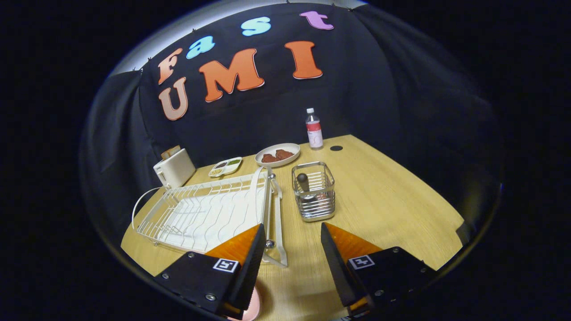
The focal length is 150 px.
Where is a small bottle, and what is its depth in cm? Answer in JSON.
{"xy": [312, 121], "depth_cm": 55.9}
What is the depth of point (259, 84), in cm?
62.2
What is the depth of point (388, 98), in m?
0.627
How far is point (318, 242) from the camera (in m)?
0.214
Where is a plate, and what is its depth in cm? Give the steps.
Pixel: (292, 147)
Edges: (254, 160), (300, 151)
Span in the image = √((300 - 254)² + (160 - 151)²) = 47 px
True span ≈ 20.0 cm
Depth = focal length · true span / span in the image = 150 · 20.0 / 47 = 63.8 cm
